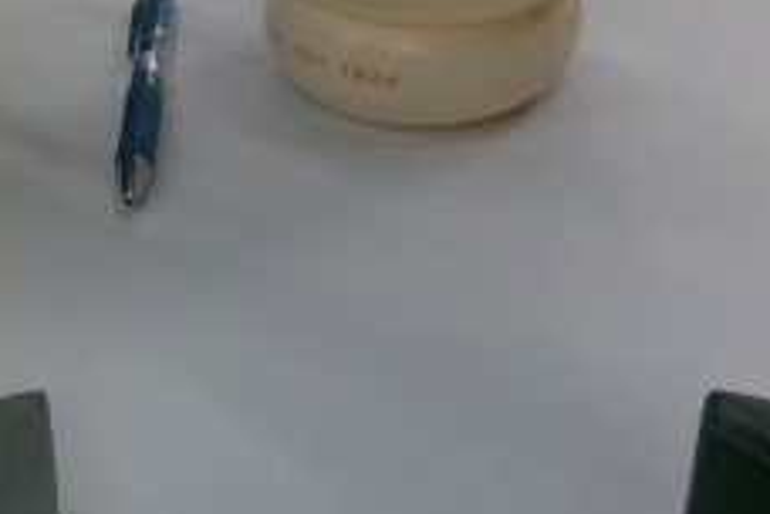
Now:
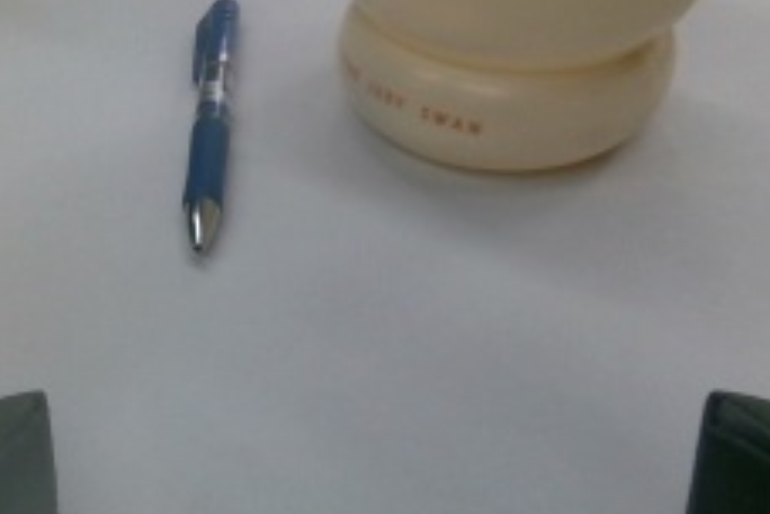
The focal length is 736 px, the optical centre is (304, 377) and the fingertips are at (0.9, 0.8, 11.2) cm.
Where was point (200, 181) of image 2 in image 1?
[132, 143]
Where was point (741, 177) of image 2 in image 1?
[649, 124]
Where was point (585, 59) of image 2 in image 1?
[496, 11]
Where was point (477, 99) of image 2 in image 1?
[395, 55]
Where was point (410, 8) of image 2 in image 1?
out of view
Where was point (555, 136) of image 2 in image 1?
[472, 90]
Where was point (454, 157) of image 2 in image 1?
[373, 112]
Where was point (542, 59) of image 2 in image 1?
[454, 13]
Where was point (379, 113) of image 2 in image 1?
[303, 73]
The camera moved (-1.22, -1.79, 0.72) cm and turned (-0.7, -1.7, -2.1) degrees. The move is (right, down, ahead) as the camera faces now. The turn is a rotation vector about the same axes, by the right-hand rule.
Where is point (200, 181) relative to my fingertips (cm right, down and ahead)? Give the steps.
In image 1: (132, 143)
Lens distortion: small
Without the rotation = (132, 143) rotated by (0.7, 1.7, 2.1) degrees = (163, 129)
Parallax in y = 129 − 181 = -52 px
Pixels from centre = 129 − 377 = -248 px
Depth = (focal length × move down − pixels from centre × move ahead) ÷ parallax = (736 × (-1.79) − (-248) × 0.72) ÷ (-52) = (-1317.44 − (-178.56)) ÷ (-52) = -1138.88 ÷ (-52) = 21.9 cm
Right of the camera = (x − centre x) × depth ÷ focal length = (200 − 304) × 21.9 ÷ 736 = -3.1 cm
Down from the camera = (y − centre y) × depth ÷ focal length = (181 − 377) × 21.9 ÷ 736 = -5.8 cm
From the fingertips = (right, down, depth) − fingertips = (-3.1, -5.8, 21.9) − (0.9, 0.8, 11.2) = (-4.0, -6.6, 10.7) cm
Between the fingers? no
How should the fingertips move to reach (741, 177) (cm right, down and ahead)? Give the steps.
In image 1: (649, 124)
Lens distortion: small
Without the rotation = (649, 124) rotated by (0.7, 1.7, 2.1) degrees = (687, 124)
Parallax in x = 687 − 741 = -54 px
Pixels from centre = 687 − 304 = 383 px
Depth = (focal length × move right − pixels from centre × move ahead) ÷ parallax = (736 × (-1.22) − 383 × 0.72) ÷ (-54) = (-897.92 − 275.76) ÷ (-54) = -1173.68 ÷ (-54) = 21.7 cm
Right of the camera = (x − centre x) × depth ÷ focal length = (741 − 304) × 21.7 ÷ 736 = 12.9 cm
Down from the camera = (y − centre y) × depth ÷ focal length = (177 − 377) × 21.7 ÷ 736 = -5.9 cm
From the fingertips = (right, down, depth) − fingertips = (12.9, -5.9, 21.7) − (0.9, 0.8, 11.2) = (12.0, -6.7, 10.5) cm
Between the fingers? no
